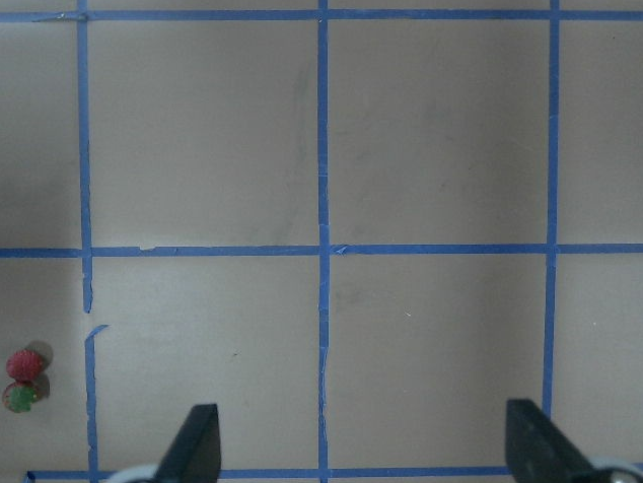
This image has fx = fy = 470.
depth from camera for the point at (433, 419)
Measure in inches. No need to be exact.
Looks like 19 in.

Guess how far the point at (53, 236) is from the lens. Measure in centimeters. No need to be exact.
48 cm.

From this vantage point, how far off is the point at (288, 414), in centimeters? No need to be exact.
Roughly 49 cm from the viewpoint.

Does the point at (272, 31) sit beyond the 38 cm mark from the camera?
Yes.

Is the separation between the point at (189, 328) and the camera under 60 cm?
Yes.

